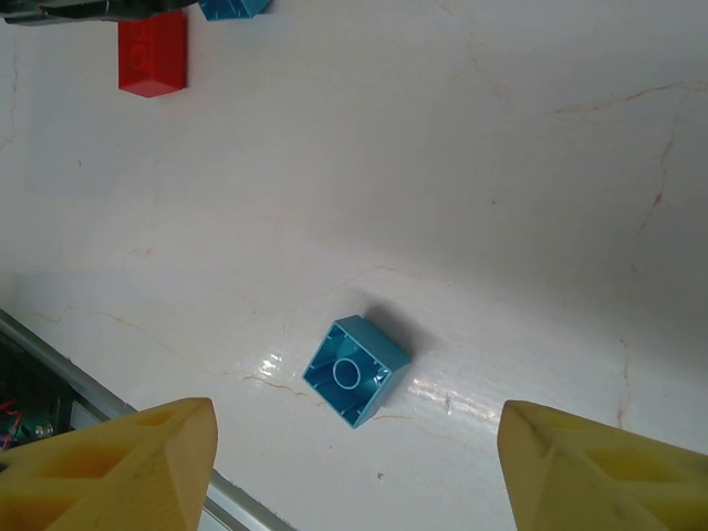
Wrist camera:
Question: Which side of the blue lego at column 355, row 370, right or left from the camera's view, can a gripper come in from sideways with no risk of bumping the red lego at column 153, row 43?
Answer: Right.

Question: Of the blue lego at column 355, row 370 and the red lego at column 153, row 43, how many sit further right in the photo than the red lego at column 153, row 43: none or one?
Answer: One.

